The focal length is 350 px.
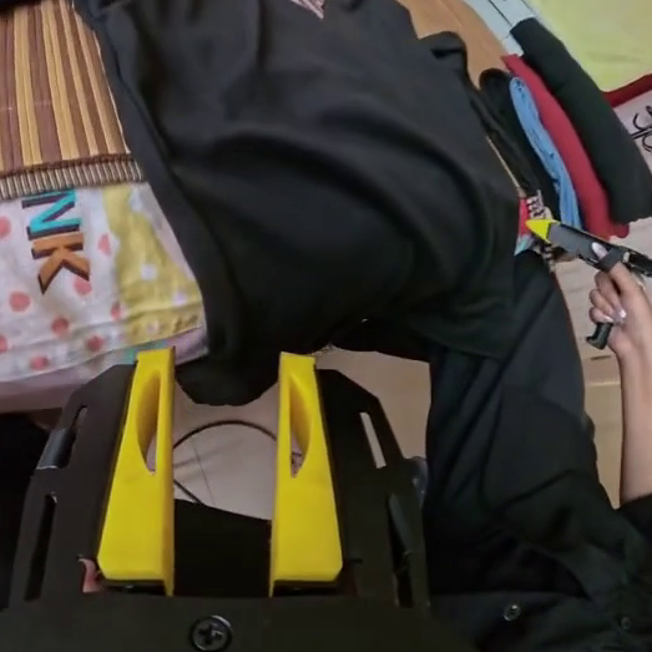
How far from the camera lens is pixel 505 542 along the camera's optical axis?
310 mm

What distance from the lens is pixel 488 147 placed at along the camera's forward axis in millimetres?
410

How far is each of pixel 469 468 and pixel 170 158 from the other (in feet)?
1.36

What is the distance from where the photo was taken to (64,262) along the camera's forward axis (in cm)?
12.6

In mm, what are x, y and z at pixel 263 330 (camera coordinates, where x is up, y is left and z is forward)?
(-3, 41, 233)

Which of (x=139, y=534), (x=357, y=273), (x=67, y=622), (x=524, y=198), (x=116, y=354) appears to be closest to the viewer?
(x=67, y=622)

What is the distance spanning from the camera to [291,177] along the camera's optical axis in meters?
0.20

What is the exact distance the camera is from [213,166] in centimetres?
16.5

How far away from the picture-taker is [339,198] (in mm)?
230

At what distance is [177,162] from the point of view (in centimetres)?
15.2

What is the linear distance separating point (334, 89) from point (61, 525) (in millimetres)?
286

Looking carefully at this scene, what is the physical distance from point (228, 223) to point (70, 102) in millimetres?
108

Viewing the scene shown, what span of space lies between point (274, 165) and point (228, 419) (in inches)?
32.15

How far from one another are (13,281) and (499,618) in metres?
0.38

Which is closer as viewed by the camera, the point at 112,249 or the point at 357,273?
the point at 112,249

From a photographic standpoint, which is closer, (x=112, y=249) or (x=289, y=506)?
(x=289, y=506)

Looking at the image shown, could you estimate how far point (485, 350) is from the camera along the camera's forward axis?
0.47 meters

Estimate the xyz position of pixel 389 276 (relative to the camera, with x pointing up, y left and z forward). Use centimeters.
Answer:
(4.2, -5.5, 30.1)

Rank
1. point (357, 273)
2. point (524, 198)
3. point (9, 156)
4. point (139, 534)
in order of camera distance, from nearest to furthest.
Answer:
point (139, 534)
point (9, 156)
point (357, 273)
point (524, 198)

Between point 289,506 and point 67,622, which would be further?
point 289,506

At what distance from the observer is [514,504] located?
13.19 inches

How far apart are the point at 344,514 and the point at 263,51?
10.35 inches

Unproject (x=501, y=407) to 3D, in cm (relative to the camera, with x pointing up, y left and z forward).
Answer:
(-9.2, -22.1, 41.2)
